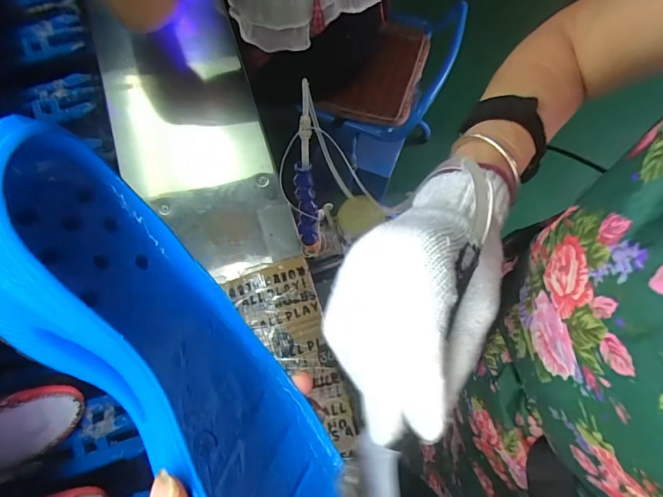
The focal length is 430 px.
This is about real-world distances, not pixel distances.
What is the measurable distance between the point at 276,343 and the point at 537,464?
361mm

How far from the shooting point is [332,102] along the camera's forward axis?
3.334 ft

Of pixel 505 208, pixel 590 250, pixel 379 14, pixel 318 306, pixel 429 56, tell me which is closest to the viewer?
pixel 590 250

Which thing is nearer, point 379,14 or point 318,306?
point 318,306

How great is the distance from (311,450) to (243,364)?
6.4cm

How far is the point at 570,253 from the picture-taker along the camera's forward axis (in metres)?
0.203

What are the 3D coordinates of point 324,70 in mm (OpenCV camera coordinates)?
(-15, -378, 909)

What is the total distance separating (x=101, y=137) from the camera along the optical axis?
2.563ft

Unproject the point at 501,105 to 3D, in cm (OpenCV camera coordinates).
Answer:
(12.5, -10.6, 31.7)

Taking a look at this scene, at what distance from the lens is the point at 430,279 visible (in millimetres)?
202

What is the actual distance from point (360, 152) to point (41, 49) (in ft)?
2.342

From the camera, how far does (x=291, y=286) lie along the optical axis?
617mm

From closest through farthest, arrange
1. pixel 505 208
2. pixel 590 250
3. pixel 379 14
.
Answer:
pixel 590 250 → pixel 505 208 → pixel 379 14

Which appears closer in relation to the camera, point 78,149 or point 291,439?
point 78,149

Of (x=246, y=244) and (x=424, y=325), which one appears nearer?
(x=424, y=325)

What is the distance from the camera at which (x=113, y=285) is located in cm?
19.8

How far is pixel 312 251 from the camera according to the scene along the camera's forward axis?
0.632 metres

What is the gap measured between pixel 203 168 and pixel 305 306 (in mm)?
789

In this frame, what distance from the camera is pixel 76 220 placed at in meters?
0.199

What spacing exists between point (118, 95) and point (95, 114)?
459 mm

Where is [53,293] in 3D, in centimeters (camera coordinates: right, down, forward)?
(-10.5, 1.7, 16.2)

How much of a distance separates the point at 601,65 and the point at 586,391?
24.6 centimetres

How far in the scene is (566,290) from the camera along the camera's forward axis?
0.203 m
